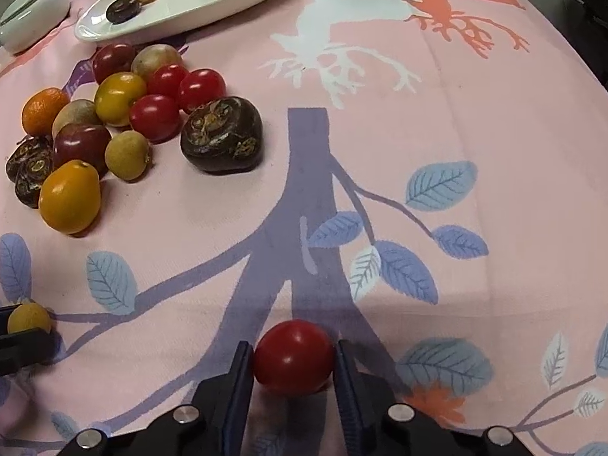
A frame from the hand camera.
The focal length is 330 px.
Which way along the image's horizontal axis does the round red cherry tomato at column 294, row 359 need to go to meet the pink patterned cloth at column 450, row 200? Reply with left or right. Format: JSON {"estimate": "right"}
Is a finger opening of 0.5 inches too small for the round red cherry tomato at column 294, row 359? Format: JSON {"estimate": true}
Vertical direction only, in the image: which way is the pink patterned cloth at column 450, row 200 from the round red cherry tomato at column 294, row 359, up or down? Format: JSON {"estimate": "up"}
